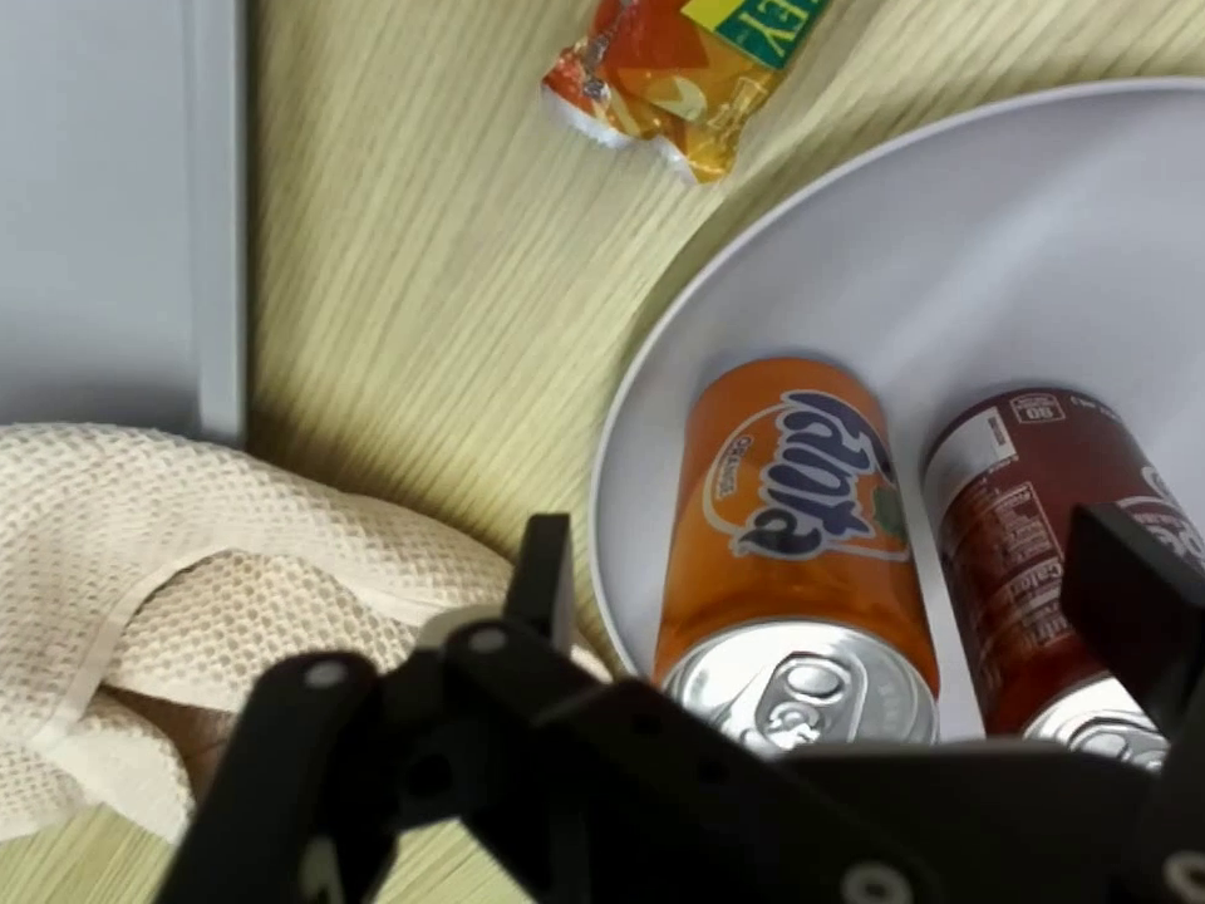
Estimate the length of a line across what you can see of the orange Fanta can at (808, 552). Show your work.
Actual span ≈ 5.2 cm
Opposite edges: (667, 564), (909, 545)
Span in the image = √((909 - 667)² + (564 - 545)²) = 243 px
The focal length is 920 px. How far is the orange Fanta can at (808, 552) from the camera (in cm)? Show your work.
Depth = focal length · actual span / span in the image = 920 · 5.2 / 243 = 19.7 cm
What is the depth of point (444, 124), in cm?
22.9
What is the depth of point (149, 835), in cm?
41.0
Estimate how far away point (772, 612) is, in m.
0.173
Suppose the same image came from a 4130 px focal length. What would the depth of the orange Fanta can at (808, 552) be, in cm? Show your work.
Depth = focal length · actual span / span in the image = 4130 · 5.2 / 243 = 88.4 cm
